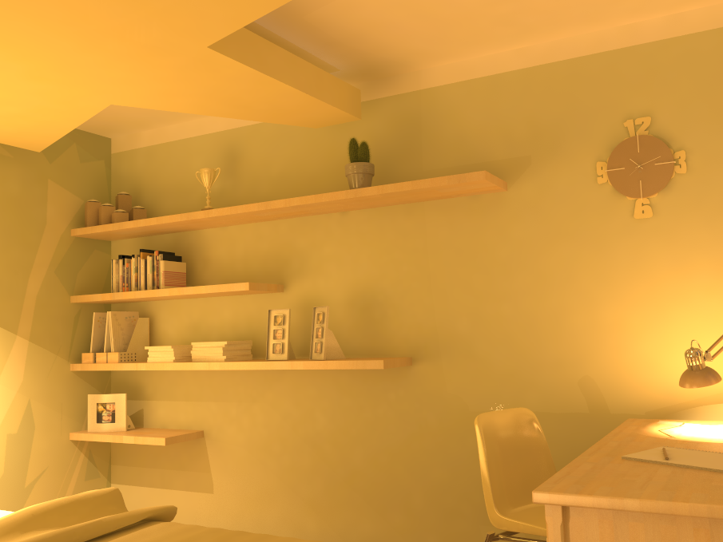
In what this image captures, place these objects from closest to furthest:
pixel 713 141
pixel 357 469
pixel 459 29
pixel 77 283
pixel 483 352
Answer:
pixel 713 141, pixel 459 29, pixel 483 352, pixel 357 469, pixel 77 283

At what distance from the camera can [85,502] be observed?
2.72m

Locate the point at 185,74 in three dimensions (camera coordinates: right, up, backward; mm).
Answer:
(-703, 787, -2856)

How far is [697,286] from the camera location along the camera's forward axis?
2849 millimetres

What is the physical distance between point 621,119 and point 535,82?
433 millimetres

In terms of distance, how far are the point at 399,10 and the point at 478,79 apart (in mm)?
658

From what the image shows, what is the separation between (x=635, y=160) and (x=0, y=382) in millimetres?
3377

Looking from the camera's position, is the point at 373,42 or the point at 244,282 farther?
the point at 244,282

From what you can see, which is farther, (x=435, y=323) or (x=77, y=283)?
(x=77, y=283)

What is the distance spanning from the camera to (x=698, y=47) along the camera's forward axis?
2.90 m

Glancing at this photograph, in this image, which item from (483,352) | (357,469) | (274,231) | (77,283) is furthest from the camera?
(77,283)

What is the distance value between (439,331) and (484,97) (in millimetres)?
1136

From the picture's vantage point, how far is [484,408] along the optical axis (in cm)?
326

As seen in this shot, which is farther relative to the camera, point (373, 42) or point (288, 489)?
point (288, 489)

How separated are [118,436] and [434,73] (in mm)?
2604

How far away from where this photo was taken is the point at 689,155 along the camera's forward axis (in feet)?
9.49

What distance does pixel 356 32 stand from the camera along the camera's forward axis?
3.07 m

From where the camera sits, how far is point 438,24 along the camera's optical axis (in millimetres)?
3012

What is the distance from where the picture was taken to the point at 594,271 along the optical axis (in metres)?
3.05

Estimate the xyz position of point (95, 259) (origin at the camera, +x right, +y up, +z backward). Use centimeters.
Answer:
(-164, 7, -443)

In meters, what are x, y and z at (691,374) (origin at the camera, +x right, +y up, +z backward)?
(1.13, -0.36, -2.41)

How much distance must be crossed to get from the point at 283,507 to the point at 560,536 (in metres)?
2.41

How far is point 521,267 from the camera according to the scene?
10.5 ft
